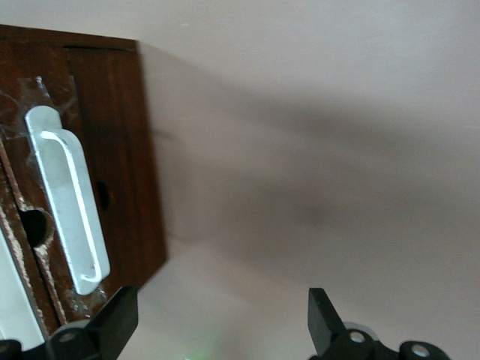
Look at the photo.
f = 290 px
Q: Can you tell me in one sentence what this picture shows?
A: A worn dark brown wooden piece, like a cabinet, with a pale metal handle stands against a plain light background, with black gripper fingers at the bottom edge.
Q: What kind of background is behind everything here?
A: A plain, pale surface
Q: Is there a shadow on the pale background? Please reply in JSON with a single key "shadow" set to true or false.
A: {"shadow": true}
